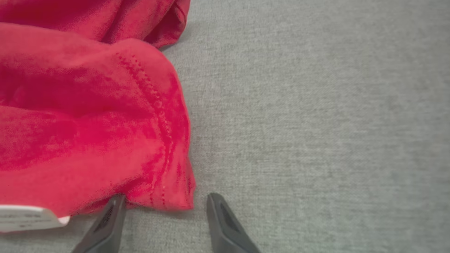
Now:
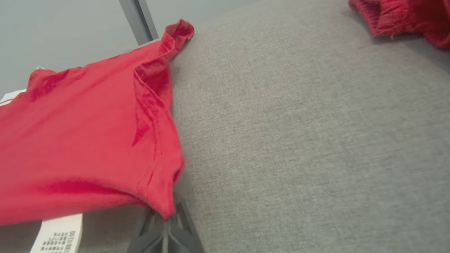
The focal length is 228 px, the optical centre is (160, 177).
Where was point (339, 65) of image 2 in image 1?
out of view
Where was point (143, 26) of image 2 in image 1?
out of view
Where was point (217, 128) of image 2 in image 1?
[379, 144]
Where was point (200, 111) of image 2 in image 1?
[339, 101]
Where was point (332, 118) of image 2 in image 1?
out of view
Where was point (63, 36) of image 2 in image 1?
out of view
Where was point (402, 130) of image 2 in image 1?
out of view
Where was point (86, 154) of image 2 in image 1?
[122, 141]
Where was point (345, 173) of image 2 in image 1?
out of view
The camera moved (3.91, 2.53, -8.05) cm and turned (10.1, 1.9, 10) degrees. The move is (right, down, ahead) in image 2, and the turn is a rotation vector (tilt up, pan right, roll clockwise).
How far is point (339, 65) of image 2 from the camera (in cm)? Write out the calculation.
In image 1: out of view, so can't triangulate
Depth ≈ 17.0 cm
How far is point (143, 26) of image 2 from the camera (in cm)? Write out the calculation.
In image 1: out of view, so can't triangulate
Depth ≈ 65.7 cm
